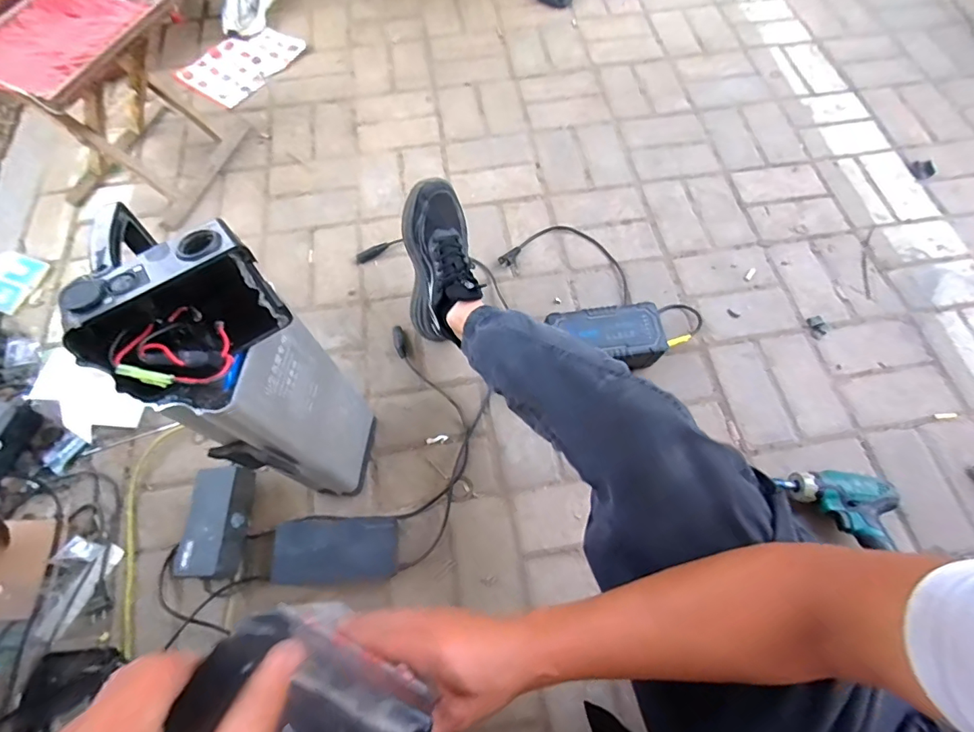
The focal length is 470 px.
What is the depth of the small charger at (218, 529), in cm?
70.6
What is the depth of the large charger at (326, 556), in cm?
68.5
